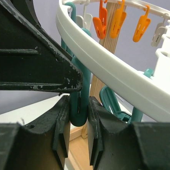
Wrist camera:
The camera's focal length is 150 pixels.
Measure the sideways offset of the teal clip at (79, 101) from the jaws. Report lengths in m. Answer in JSON. Positive means right.
Answer:
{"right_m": 0.003}
How far into the scene is the teal clip at (79, 101), counting from the camera in m? Answer in JSON.
Answer:
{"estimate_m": 0.112}
